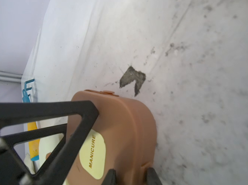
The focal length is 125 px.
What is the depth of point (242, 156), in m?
0.069
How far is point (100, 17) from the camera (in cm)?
15.8
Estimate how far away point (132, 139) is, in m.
0.088
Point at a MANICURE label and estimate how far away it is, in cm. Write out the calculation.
Location: (92, 155)
Opposite edges: (90, 174), (95, 130)
Apparent size = sqrt((95 - 90)^2 + (174 - 130)^2) = 44 px
Actual size: about 4.0 cm
Distance = focal length * actual size / apparent size = 125 * 4.0 / 44 = 11.4 cm
